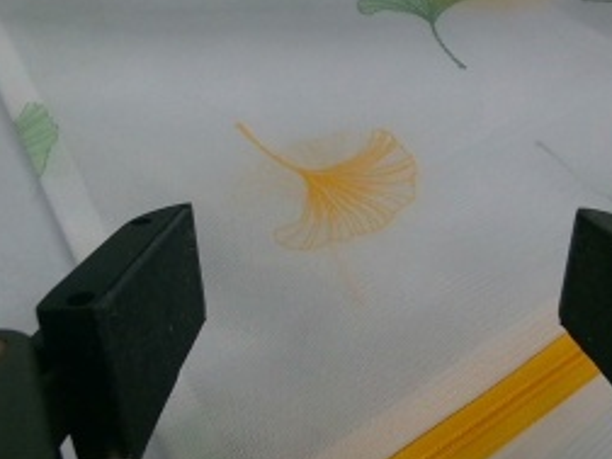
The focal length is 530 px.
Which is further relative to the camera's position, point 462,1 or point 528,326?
point 462,1

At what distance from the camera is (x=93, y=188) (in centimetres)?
15.5

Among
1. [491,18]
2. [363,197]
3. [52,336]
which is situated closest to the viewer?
[52,336]

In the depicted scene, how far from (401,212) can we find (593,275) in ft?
0.211

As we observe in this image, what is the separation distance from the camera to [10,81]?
178 mm

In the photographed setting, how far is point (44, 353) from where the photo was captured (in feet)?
0.227

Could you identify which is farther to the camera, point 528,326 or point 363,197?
point 363,197

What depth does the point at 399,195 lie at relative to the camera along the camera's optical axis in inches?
6.05

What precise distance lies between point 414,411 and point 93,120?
0.422 ft

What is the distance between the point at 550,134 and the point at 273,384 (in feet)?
0.390

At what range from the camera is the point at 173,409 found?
0.120m

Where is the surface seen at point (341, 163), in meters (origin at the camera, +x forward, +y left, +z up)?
(0.160, -0.011, 0.020)

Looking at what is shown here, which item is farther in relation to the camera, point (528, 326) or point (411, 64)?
point (411, 64)

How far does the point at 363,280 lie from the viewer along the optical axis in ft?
0.454

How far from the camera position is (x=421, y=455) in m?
0.114

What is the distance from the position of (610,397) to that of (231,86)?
0.144m

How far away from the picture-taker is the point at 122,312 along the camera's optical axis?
71 millimetres

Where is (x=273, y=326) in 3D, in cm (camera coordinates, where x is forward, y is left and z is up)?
(13.1, 0.8, -2.4)

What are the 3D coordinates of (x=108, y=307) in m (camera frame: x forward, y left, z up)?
(0.069, 0.025, -0.010)

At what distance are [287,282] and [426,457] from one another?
0.178 ft

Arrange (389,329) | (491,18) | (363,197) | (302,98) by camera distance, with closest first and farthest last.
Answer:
(389,329)
(363,197)
(302,98)
(491,18)

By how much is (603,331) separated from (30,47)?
0.633 feet

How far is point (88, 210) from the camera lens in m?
0.150
